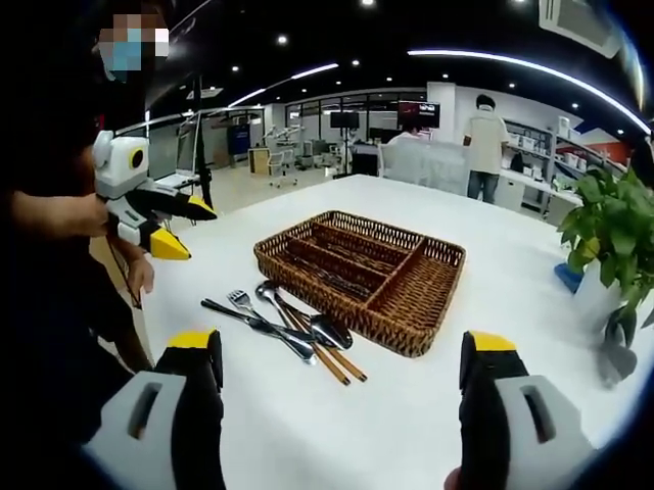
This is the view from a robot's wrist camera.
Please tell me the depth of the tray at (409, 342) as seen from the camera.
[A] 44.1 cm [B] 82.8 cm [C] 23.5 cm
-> [C]
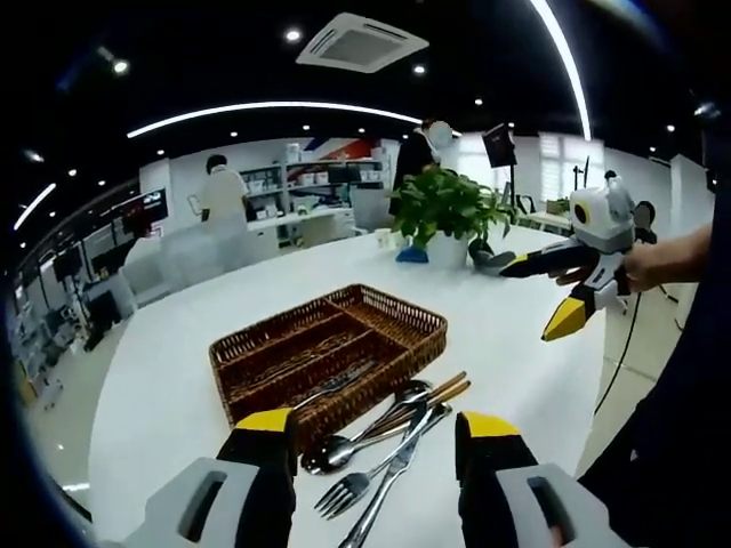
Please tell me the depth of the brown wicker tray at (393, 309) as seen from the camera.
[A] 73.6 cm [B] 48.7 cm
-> [B]
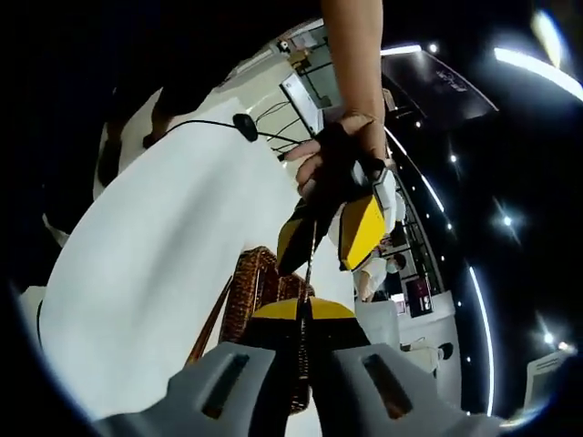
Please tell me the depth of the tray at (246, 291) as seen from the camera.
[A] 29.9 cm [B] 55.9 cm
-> [A]
